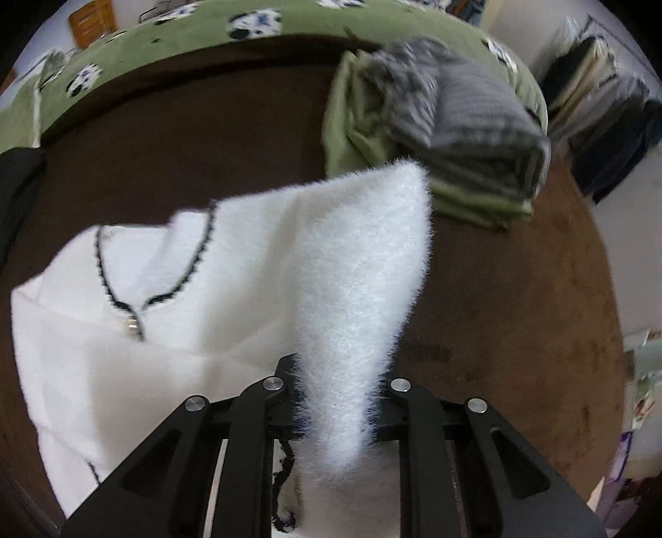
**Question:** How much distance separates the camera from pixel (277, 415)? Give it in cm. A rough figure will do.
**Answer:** That's 7 centimetres.

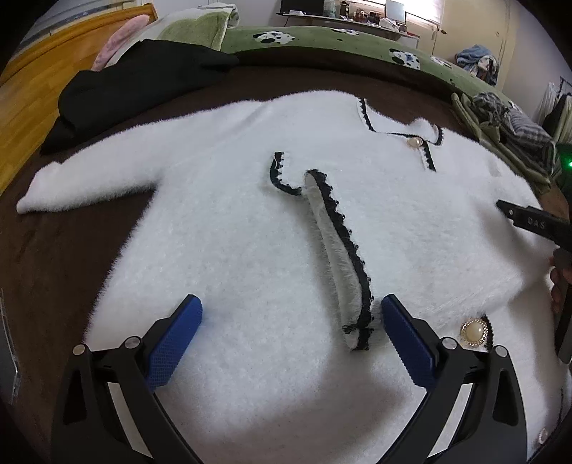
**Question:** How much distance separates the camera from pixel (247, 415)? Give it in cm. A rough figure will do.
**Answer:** That's 7 centimetres.

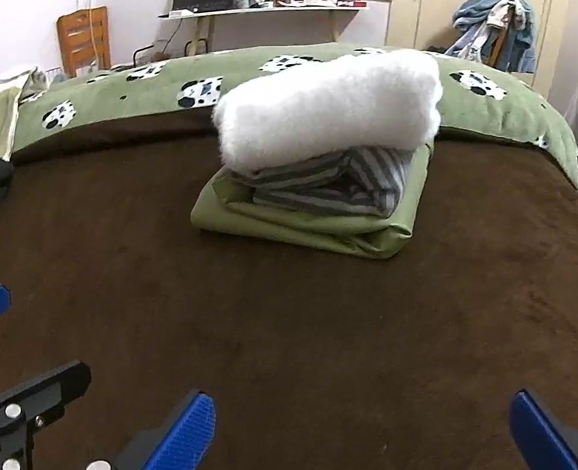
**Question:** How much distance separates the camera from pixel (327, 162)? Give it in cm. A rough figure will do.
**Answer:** That's 40 centimetres.

